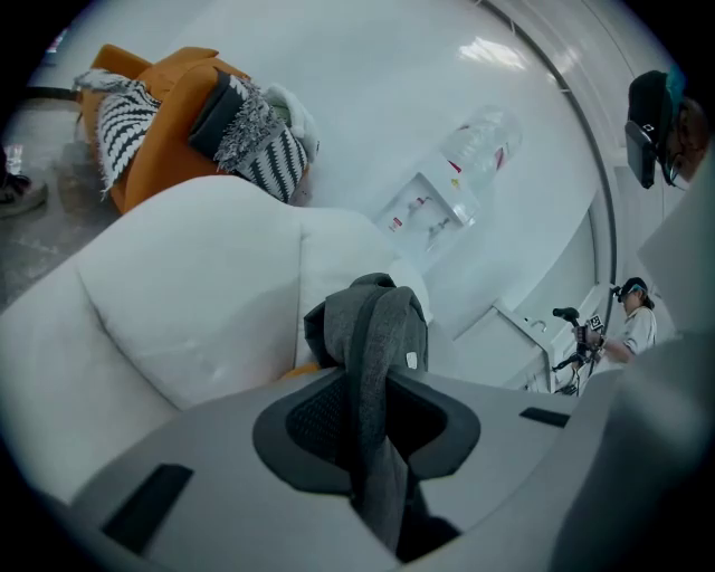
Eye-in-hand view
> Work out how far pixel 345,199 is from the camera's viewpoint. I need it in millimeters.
About 759mm.
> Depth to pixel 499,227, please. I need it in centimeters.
Pixel 499,227 sits about 79.5cm away.
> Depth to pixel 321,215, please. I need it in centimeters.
Roughly 26.7cm.
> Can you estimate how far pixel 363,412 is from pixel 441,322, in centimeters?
I'd say 110.1cm.
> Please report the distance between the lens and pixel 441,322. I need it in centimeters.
It's about 103.1cm away.
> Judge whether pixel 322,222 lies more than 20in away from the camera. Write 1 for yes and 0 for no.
0
